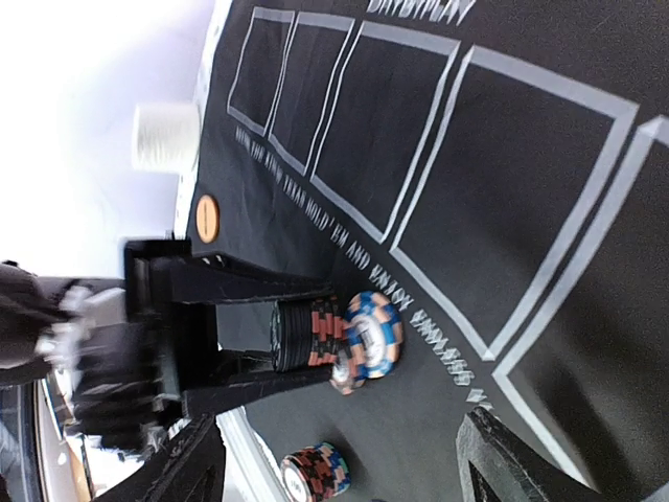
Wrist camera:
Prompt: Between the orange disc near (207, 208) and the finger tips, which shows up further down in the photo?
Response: the finger tips

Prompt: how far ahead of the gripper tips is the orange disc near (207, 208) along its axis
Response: 0.296 m

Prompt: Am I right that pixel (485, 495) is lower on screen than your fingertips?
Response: yes

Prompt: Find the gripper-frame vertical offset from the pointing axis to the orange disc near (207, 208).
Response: 0.031 m down

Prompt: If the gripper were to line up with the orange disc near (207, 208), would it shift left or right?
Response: left

